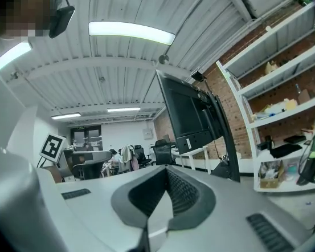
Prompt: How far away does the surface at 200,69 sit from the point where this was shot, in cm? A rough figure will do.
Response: 167cm

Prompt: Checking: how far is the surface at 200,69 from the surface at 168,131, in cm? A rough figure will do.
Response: 277cm

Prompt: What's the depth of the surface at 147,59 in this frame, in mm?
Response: 1637mm

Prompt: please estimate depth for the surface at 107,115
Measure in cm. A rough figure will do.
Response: 380cm

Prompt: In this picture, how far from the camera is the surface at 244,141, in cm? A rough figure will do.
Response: 113cm

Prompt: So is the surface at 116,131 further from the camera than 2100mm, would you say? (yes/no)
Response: Yes

